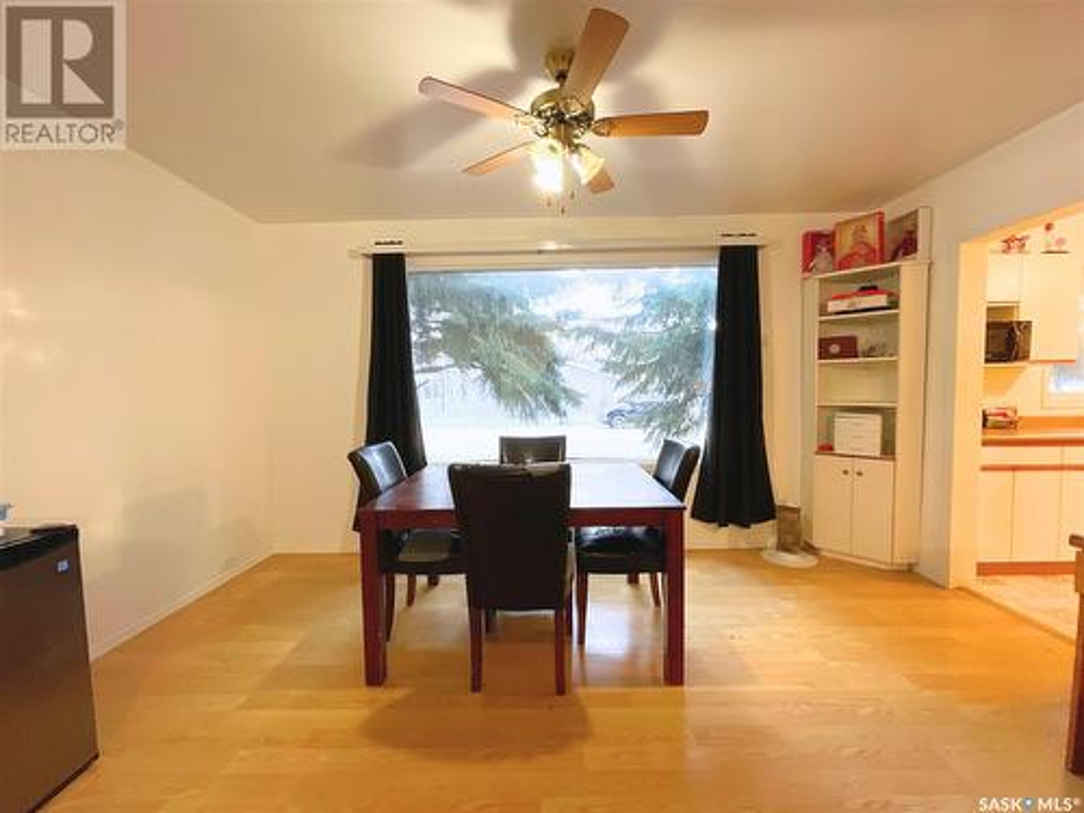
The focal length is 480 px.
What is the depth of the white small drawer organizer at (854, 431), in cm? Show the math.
Opposite edges: (832, 434), (883, 434)
Real size ≈ 33.2 cm
Size in pixels = 883 - 832 = 51 px
Depth = focal length · real size / size in pixels = 480 · 33.2 / 51 = 312.5 cm
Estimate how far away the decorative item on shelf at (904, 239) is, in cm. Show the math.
Opposite edges: (902, 214), (901, 259)
Real size ≈ 29.4 cm
Size in pixels = √((902 - 901)² + (259 - 214)²) = 45 px
Depth = focal length · real size / size in pixels = 480 · 29.4 / 45 = 313.6 cm
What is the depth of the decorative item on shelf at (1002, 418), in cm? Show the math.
Opposite edges: (981, 418), (1019, 418)
Real size ≈ 25.0 cm
Size in pixels = 1019 - 981 = 38 px
Depth = focal length · real size / size in pixels = 480 · 25.0 / 38 = 315.8 cm
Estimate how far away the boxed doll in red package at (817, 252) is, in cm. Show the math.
Opposite edges: (817, 229), (817, 273)
Real size ≈ 30.6 cm
Size in pixels = 273 - 229 = 44 px
Depth = focal length · real size / size in pixels = 480 · 30.6 / 44 = 333.8 cm
